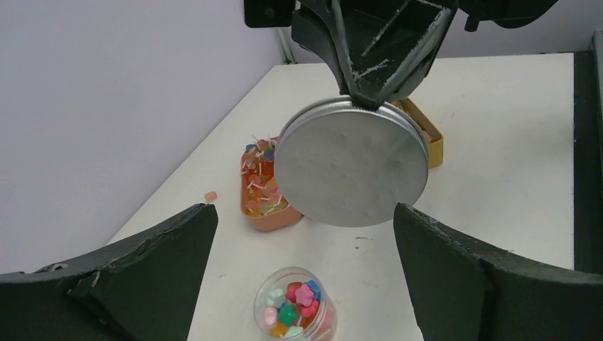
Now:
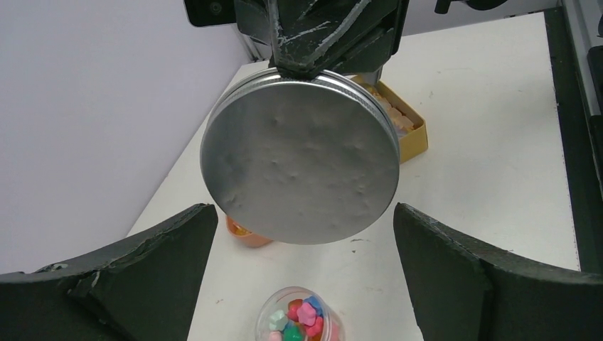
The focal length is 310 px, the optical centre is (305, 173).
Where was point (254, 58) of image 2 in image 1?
[287, 60]
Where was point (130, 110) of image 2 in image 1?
[167, 89]
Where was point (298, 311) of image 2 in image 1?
[296, 291]
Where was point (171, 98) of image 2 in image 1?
[205, 84]
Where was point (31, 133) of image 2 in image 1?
[78, 93]
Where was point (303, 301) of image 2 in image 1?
[303, 284]
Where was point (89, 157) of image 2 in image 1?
[123, 125]
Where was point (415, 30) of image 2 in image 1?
[444, 55]
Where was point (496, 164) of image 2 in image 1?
[506, 186]
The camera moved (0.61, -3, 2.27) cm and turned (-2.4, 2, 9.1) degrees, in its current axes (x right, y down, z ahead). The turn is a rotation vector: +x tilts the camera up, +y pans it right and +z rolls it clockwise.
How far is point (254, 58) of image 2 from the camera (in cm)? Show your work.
Same point in image 1: (287, 60)
Lens distortion: small
With the camera's turn undone = (287, 60) rotated by (2.4, -2, -9.1) degrees = (257, 50)
Parallax in y = 50 - 58 = -8 px, too small to triangulate
Depth ~ 89.6 cm
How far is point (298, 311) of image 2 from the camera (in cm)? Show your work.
Same point in image 1: (296, 291)
Lens distortion: small
With the camera's turn undone = (296, 291) rotated by (2.4, -2, -9.1) degrees = (303, 277)
Parallax in y = 277 - 311 = -34 px
Pixels from centre = 277 - 173 = 104 px
Depth = (focal length * move down - pixels from centre * move ahead) / parallax = (310 * (-3) - 104 * 2.27) / (-34) = (-930 - 236.08) / (-34) = -1166.08 / (-34) = 34.3 cm
